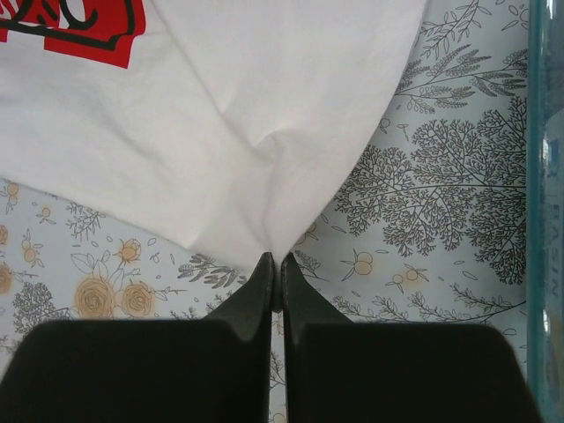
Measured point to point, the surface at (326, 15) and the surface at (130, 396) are 243 mm apart.
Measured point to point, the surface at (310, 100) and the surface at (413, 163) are 76 mm apart.
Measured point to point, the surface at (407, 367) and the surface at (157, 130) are 263 mm apart.
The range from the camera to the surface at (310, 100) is 221 mm.
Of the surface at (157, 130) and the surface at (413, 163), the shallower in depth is the surface at (413, 163).
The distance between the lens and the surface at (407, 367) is 31 mm.
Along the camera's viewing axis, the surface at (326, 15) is 221 mm out.
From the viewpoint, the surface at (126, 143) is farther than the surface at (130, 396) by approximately 240 mm.
